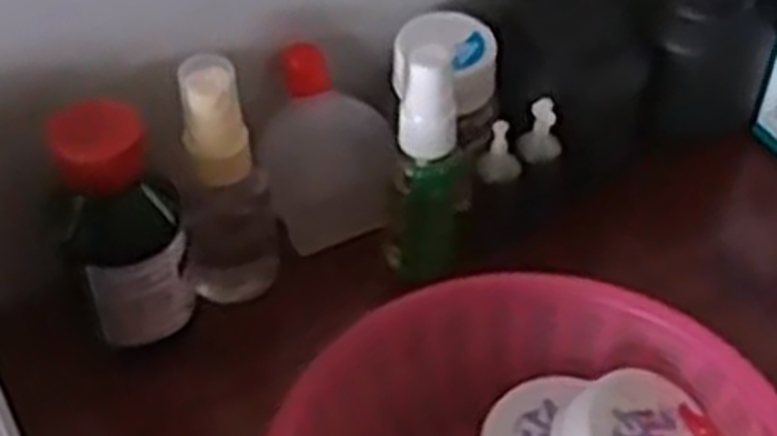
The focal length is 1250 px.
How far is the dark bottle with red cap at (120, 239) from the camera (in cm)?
43.5
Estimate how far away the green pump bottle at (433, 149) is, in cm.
46.6
